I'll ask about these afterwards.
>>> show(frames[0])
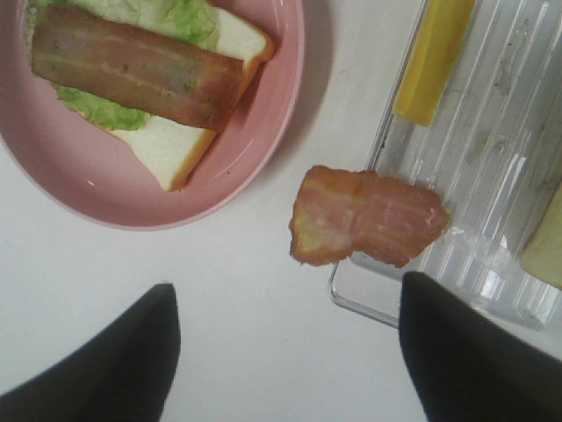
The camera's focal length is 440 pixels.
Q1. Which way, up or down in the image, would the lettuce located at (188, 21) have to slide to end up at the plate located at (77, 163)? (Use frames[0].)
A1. Down

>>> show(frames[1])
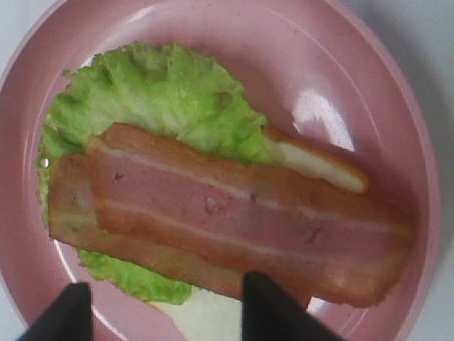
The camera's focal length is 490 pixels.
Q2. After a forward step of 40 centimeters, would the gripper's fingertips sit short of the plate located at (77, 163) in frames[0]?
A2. No

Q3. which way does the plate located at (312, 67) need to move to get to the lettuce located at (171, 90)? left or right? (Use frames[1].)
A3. Left

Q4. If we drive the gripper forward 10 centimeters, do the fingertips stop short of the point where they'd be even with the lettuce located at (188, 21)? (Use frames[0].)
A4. Yes

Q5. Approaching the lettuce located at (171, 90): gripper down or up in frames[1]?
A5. Up

